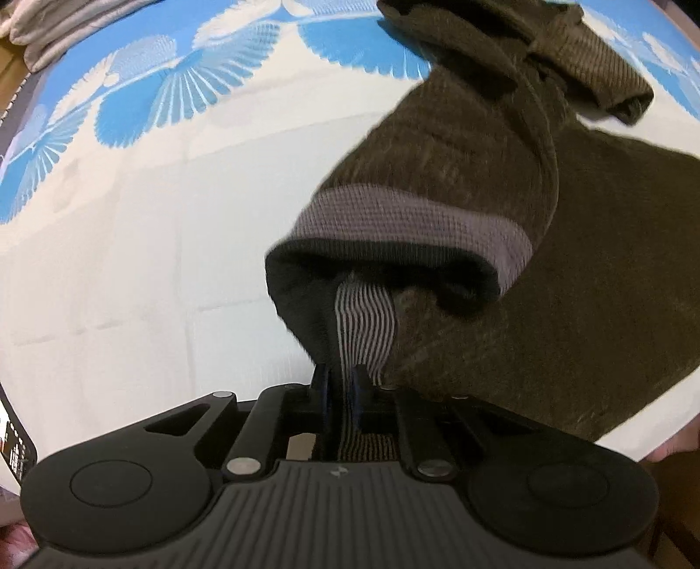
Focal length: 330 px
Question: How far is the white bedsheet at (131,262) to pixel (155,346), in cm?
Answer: 8.7 cm

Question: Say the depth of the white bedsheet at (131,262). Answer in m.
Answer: 0.264 m

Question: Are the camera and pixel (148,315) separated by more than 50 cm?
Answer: nope

